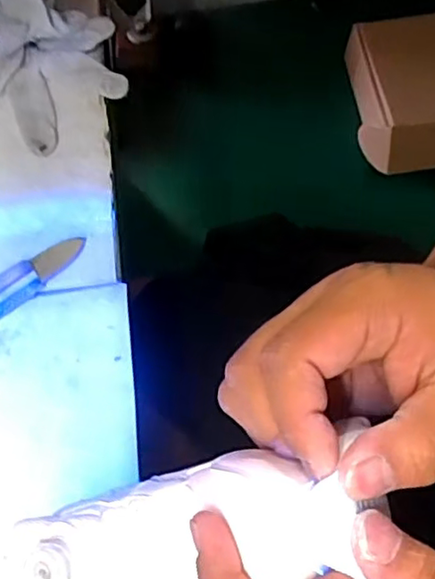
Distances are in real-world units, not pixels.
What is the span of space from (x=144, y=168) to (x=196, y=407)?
804mm

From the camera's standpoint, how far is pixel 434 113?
1274 millimetres

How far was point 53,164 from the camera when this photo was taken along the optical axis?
477 mm

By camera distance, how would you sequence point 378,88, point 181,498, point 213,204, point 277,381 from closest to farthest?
point 277,381 → point 181,498 → point 378,88 → point 213,204

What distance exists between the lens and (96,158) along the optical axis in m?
0.481

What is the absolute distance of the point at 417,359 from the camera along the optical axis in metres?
0.238

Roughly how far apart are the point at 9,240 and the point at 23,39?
0.535 feet

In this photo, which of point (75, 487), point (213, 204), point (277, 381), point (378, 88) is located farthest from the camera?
point (213, 204)

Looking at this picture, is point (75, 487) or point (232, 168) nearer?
point (75, 487)

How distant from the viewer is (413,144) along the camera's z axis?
4.208 ft

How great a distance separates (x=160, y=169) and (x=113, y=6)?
1.105ft

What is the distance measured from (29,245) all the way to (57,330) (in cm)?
6.6

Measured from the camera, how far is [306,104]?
1.470m

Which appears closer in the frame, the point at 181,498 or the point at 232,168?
the point at 181,498

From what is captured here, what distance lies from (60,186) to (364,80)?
3.074 feet

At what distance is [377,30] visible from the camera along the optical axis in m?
1.226

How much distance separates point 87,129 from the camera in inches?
19.36

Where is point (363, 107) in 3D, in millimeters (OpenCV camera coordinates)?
(285, -357, 1284)

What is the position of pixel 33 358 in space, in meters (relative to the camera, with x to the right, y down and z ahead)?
(-0.128, 0.048, 0.429)

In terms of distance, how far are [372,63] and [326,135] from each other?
0.296 meters

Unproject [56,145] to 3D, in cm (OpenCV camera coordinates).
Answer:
(-12.2, -10.8, 47.7)

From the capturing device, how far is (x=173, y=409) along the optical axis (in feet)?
2.175

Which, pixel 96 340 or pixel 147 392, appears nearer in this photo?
pixel 96 340
